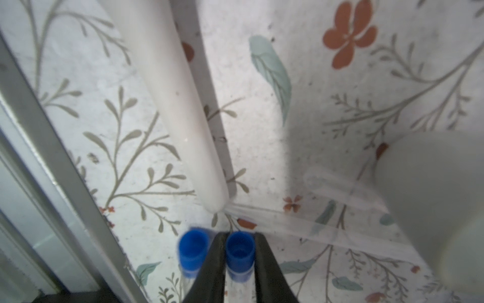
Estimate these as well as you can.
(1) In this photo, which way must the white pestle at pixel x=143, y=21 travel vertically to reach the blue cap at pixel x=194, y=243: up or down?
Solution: down
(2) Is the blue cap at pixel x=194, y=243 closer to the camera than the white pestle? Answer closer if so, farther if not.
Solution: farther
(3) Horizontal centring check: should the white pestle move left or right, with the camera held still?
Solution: right
